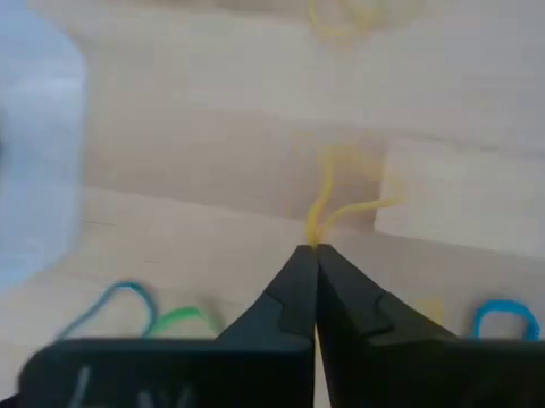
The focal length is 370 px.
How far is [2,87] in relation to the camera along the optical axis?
7.60 inches

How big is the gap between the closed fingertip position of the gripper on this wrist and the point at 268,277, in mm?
77

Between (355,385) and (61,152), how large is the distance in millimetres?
186

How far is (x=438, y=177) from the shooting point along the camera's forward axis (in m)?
0.167

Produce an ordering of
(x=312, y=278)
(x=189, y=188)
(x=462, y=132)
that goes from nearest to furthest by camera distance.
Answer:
1. (x=312, y=278)
2. (x=462, y=132)
3. (x=189, y=188)

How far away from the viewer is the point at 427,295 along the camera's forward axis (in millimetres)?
172

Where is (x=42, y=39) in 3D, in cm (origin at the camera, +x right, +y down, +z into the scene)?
(-11.8, -8.5, 18.8)

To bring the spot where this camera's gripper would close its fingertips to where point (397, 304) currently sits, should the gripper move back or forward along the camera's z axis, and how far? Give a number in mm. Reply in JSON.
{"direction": "back", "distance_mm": 42}

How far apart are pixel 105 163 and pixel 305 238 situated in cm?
11.0

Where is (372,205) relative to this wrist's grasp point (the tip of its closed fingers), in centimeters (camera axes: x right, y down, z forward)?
(3.6, -1.8, 6.3)

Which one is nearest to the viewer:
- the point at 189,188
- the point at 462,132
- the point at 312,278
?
the point at 312,278

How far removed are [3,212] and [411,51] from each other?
8.83 inches

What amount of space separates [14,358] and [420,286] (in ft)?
0.736

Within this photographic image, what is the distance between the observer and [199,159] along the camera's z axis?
0.182 metres

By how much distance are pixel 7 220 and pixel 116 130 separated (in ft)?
0.265

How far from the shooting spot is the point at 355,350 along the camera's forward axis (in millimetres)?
69

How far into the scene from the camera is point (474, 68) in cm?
16.1

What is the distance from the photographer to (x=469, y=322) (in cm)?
17.0

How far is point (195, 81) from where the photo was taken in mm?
179

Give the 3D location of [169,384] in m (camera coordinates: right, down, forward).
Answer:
(-0.010, 0.017, 0.035)

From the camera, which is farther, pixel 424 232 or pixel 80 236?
pixel 80 236

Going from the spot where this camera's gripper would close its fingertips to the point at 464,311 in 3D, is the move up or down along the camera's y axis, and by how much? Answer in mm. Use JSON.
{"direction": "down", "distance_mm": 32}

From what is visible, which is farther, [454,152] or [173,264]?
[173,264]

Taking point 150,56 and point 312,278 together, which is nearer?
point 312,278

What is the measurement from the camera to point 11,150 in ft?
0.642

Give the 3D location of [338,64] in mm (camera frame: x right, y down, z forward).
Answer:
(31, -65, 169)

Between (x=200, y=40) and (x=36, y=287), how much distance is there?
15.9cm
